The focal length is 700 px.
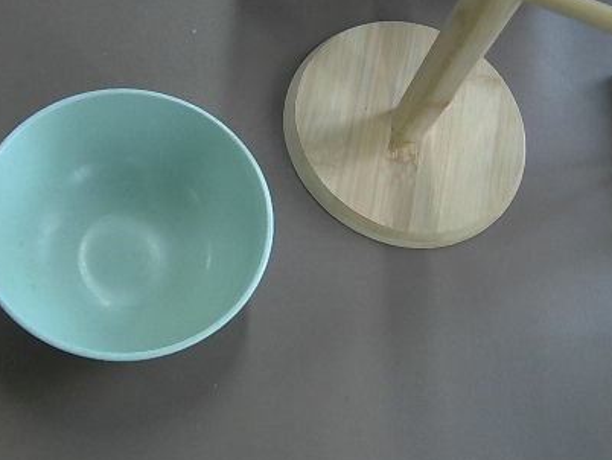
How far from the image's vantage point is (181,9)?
43.5 centimetres

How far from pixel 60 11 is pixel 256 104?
12.8cm

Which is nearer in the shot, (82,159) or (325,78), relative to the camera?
(82,159)

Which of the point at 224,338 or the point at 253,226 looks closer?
the point at 253,226

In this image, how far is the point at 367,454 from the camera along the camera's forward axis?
355 mm

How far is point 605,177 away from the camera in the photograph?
0.451 meters

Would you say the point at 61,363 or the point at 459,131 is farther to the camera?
the point at 459,131

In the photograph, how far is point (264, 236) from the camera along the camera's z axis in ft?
1.080

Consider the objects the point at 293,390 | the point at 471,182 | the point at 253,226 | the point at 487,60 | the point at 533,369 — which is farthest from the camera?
the point at 487,60

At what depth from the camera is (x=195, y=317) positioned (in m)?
0.328

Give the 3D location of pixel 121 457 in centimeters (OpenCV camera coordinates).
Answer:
(-8.9, 10.9, 33.1)

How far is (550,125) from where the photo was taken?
458 mm

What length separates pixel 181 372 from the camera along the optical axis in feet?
1.155

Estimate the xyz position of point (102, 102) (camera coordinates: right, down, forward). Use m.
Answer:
(-0.098, -0.061, 0.340)

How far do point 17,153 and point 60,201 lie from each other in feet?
0.118

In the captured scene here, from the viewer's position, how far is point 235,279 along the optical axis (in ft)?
1.088

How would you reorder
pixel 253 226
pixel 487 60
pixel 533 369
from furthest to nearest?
pixel 487 60 > pixel 533 369 > pixel 253 226

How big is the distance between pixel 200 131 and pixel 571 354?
0.239 meters

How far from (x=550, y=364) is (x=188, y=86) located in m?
0.261

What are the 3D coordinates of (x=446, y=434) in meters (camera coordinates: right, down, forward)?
(0.074, 0.107, 0.367)

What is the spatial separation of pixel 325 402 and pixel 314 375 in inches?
0.59

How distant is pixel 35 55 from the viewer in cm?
40.4
